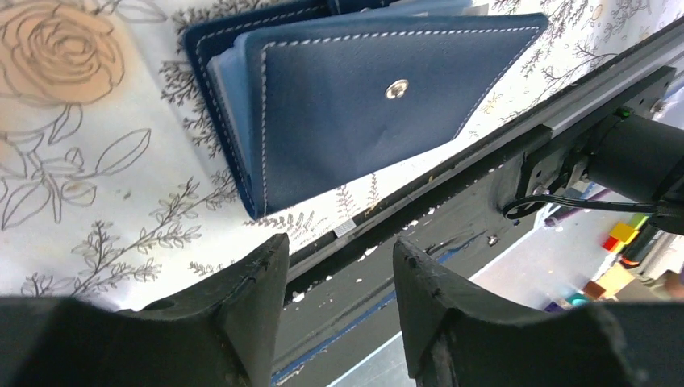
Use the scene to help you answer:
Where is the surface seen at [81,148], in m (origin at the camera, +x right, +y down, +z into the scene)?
(-0.079, -0.015, 0.103)

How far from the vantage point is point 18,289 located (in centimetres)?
11.4

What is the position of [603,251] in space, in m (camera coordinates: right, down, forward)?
(0.472, 0.098, 0.622)

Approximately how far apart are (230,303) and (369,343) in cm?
22.6

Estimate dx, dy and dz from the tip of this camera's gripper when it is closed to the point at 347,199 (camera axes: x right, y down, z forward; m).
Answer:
(0.004, -0.018, 0.029)

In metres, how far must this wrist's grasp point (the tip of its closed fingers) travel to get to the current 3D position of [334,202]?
0.030

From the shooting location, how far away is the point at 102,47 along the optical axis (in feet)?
0.306

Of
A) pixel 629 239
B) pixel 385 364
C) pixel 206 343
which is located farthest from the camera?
pixel 629 239

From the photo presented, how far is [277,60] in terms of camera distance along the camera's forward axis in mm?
95

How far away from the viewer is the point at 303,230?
0.173 metres

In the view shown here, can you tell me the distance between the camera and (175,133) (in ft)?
0.380

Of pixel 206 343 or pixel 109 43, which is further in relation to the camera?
pixel 109 43

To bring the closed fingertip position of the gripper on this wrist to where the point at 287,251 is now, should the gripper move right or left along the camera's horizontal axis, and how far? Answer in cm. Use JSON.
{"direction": "left", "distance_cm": 2.0}

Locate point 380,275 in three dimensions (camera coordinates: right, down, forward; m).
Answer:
(0.025, 0.053, 0.235)

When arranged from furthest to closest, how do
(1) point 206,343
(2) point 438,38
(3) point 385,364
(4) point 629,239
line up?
(4) point 629,239, (3) point 385,364, (2) point 438,38, (1) point 206,343

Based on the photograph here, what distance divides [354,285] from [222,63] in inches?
6.33

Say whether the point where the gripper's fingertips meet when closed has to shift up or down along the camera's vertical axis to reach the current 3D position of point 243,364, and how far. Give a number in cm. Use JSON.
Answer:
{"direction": "down", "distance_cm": 2.1}

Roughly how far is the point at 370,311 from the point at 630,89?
0.294 metres

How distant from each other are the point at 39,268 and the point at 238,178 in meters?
0.071

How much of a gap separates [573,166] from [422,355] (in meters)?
0.269

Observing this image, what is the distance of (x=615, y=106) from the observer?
0.947ft

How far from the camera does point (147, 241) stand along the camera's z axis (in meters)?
0.130

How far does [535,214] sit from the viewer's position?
1.073 ft

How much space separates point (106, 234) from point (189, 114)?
0.169 feet

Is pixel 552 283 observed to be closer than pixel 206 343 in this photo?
No

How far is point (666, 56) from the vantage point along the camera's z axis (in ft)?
1.010
